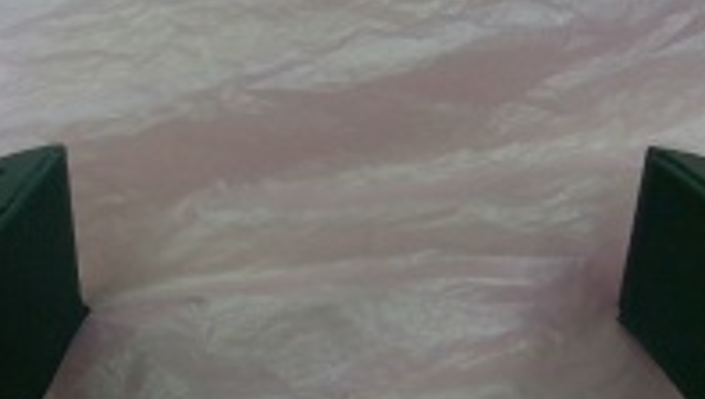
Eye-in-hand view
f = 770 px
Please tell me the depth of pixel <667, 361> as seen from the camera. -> About 12.5 centimeters
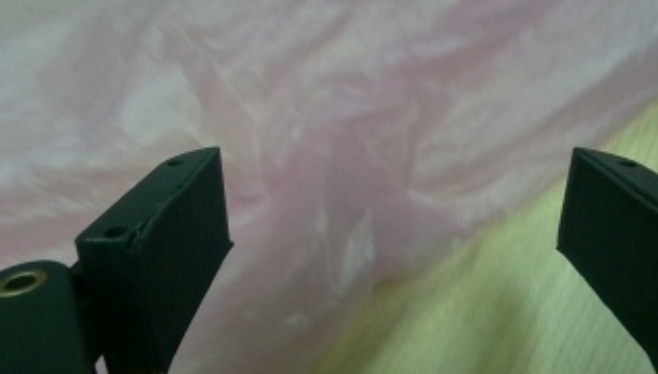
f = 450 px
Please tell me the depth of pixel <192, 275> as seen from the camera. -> About 9.0 centimeters
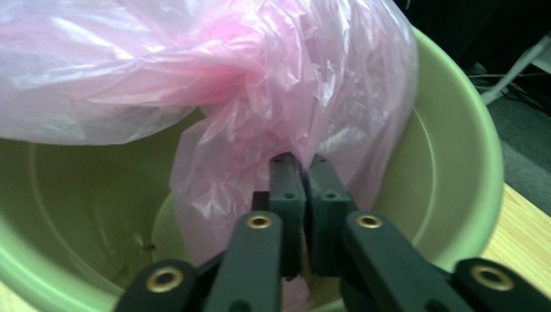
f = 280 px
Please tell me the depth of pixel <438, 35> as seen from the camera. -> About 157.3 centimeters
